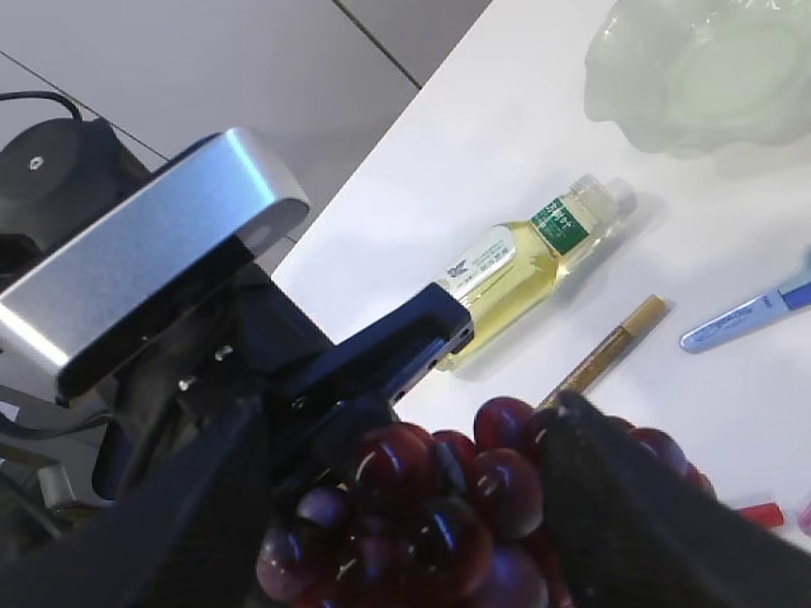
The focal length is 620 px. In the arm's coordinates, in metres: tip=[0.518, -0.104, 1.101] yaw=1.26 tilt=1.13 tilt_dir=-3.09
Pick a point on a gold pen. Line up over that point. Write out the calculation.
Gold pen: pixel (608, 348)
Spot straight below the gripper: (753, 587)
Gap right in the picture: about -0.049 m
Gap up in the picture: about 0.161 m
Picture right, in the arm's axes = (cos(yaw), sin(yaw)) = (cos(1.26), sin(1.26)) = (0.306, 0.952)
Picture up, in the arm's axes = (-sin(yaw), cos(yaw)) = (-0.952, 0.306)
Move = gap right * picture right + gap up * picture up = -0.049 * (0.306, 0.952) + 0.161 * (-0.952, 0.306) = (-0.168, 0.003) m
Target = tip + move = (0.518, -0.104) + (-0.168, 0.003) = (0.350, -0.101) m
Length of the move = sqrt((-0.168)^2 + 0.003^2) = 0.168 m
Lined up before the move (within 0.02 m)? 0.168 >= 0.02, so no
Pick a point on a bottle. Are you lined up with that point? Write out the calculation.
Bottle: pixel (532, 260)
Spot straight below the gripper: (753, 587)
Gap right in the picture: about -0.086 m
Gap up in the picture: about 0.242 m
Picture right, in the arm's axes = (cos(yaw), sin(yaw)) = (cos(1.26), sin(1.26)) = (0.306, 0.952)
Picture up, in the arm's axes = (-sin(yaw), cos(yaw)) = (-0.952, 0.306)
Move = gap right * picture right + gap up * picture up = -0.086 * (0.306, 0.952) + 0.242 * (-0.952, 0.306) = (-0.257, -0.008) m
Target = tip + move = (0.518, -0.104) + (-0.257, -0.008) = (0.261, -0.112) m
Length of the move = sqrt((-0.257)^2 + (-0.008)^2) = 0.257 m
Lined up (within 0.02 m)? 0.257 >= 0.02, so no
